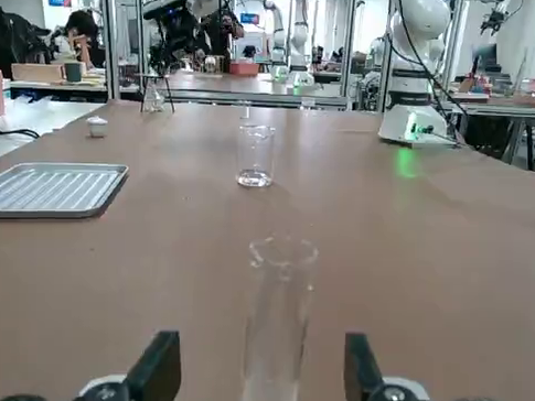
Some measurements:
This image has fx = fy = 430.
Question: Fingertips to the test tube at pixel [282, 259]: how far?
Answer: 5.8 cm

